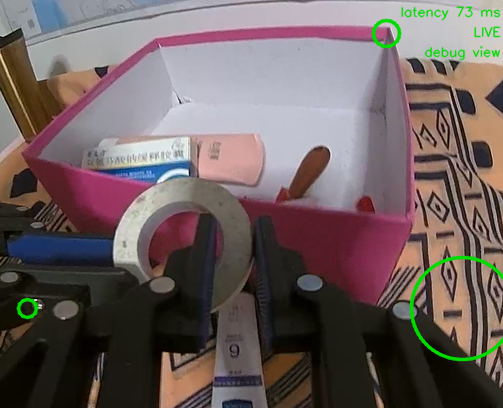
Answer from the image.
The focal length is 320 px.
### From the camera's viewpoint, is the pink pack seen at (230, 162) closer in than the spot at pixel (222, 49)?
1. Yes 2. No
1

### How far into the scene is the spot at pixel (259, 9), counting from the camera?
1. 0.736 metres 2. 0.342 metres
2

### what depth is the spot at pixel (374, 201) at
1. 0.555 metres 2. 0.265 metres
2

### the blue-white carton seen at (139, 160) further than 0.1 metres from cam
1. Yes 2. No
1

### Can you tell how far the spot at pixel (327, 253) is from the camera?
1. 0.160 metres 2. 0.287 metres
1

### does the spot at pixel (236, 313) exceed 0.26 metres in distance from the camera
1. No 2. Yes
1

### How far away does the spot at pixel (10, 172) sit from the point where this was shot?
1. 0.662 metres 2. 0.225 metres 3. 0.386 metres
3

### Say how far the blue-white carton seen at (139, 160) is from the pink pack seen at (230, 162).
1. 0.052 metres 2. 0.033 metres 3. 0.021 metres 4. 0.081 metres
4

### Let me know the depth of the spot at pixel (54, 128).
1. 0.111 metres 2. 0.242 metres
2

